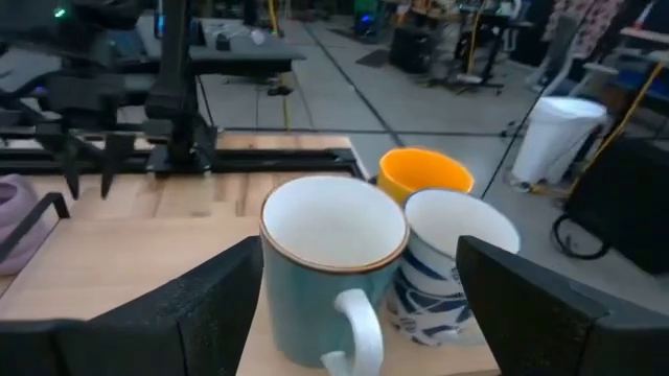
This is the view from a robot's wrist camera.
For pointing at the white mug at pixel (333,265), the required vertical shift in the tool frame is down.
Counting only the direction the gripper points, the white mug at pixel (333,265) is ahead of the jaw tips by 0.060m.
